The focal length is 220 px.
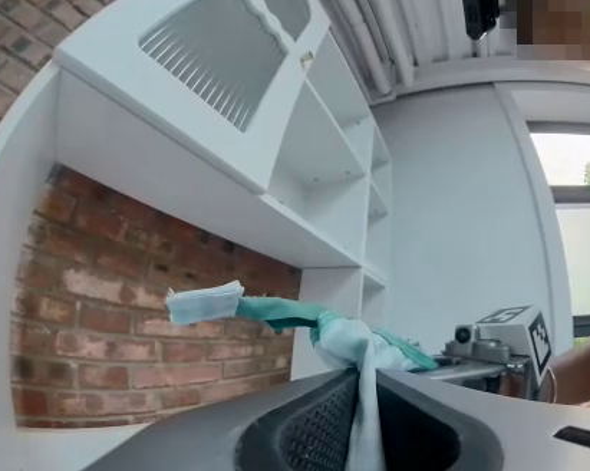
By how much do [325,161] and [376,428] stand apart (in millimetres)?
707

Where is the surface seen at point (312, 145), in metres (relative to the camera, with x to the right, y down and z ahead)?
(0.043, -0.269, 0.641)

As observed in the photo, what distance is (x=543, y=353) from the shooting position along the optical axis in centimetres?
9.8

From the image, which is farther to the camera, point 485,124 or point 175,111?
point 485,124

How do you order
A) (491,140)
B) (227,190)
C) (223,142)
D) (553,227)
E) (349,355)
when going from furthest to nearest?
(491,140), (553,227), (227,190), (223,142), (349,355)

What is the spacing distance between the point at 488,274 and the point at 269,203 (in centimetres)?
95.4

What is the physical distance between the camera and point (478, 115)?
0.987 meters

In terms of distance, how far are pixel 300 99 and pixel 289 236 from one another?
0.331 metres

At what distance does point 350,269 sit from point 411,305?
0.465m

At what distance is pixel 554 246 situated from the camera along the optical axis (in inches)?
20.54

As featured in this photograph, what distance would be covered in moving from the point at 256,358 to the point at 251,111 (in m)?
0.670

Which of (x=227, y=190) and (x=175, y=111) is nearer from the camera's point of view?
(x=175, y=111)

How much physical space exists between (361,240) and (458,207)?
0.673 meters

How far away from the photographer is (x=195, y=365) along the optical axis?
50.3cm

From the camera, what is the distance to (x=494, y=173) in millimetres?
818

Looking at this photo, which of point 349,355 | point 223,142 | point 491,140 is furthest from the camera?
point 491,140

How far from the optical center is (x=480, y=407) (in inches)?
1.61

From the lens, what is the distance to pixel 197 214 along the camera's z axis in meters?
0.436

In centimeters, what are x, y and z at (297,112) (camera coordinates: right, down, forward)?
(-0.5, -31.4, 53.6)

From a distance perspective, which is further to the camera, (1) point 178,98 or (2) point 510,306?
(2) point 510,306

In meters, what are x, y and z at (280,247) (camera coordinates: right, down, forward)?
(-0.037, 0.030, 0.562)

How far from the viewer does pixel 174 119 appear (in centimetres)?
22.1

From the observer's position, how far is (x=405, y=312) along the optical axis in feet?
2.799
